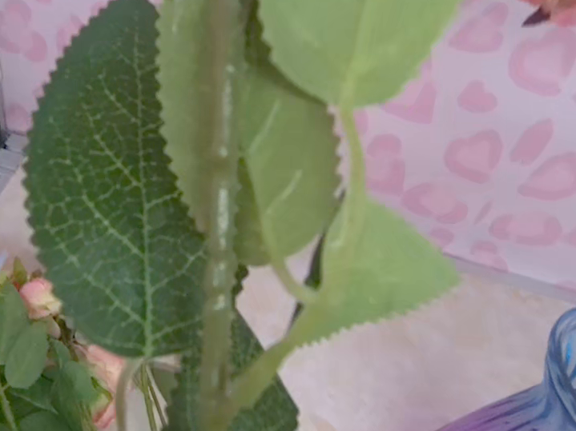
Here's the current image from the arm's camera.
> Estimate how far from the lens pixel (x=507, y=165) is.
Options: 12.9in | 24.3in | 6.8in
24.3in
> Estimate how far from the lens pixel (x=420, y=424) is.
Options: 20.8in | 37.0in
20.8in
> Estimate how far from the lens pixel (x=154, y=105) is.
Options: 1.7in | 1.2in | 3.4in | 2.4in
3.4in
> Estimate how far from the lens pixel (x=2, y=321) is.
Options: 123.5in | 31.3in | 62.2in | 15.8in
15.8in
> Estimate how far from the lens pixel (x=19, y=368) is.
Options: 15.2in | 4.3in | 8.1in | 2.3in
15.2in
